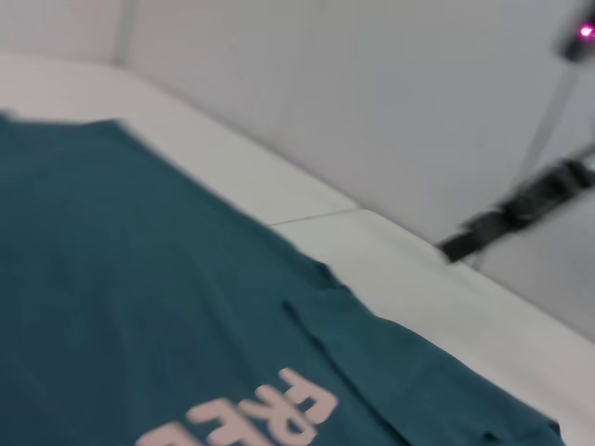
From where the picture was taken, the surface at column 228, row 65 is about 0.993 meters away.
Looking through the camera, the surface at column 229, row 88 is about 1.002 meters away.
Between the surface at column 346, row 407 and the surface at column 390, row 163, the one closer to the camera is the surface at column 346, row 407.
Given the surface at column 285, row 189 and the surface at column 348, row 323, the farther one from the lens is the surface at column 285, row 189.
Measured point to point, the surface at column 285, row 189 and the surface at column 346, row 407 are 0.454 meters apart.
